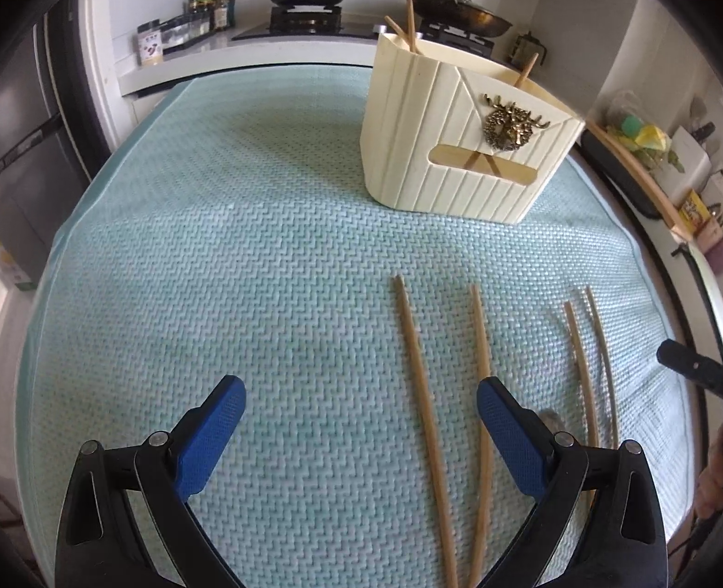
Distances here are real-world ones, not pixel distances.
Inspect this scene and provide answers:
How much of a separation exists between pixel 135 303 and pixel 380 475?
191mm

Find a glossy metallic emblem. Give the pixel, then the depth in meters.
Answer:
(509,125), 0.149 meters

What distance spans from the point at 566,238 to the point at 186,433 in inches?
14.03

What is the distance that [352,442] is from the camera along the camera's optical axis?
0.445 ft

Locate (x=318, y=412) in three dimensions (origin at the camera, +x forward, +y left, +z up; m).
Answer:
(0.141, 0.023, -0.063)

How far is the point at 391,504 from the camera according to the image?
120 millimetres

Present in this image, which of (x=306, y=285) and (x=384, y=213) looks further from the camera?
(x=384, y=213)

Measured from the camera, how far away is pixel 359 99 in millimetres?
342

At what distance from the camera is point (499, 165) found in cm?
18.3

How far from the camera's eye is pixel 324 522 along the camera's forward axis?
111mm

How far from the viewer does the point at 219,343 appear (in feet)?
0.497

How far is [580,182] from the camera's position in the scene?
0.358 m

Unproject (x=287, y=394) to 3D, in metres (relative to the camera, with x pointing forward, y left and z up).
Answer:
(0.144, 0.040, -0.055)

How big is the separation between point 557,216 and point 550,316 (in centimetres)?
15.8

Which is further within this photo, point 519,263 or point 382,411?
point 519,263

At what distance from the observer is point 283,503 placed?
114 mm

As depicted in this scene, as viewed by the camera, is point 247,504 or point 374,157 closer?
point 247,504

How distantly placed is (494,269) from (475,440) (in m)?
0.131
